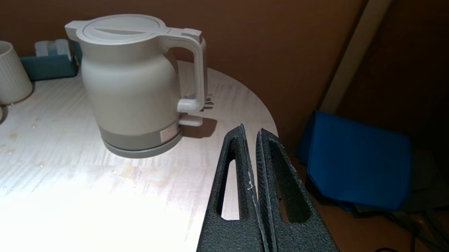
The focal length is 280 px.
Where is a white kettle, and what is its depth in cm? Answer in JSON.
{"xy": [128, 77], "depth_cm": 34.3}
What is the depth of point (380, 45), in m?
0.63
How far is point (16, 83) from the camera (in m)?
0.53
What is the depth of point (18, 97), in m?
0.54
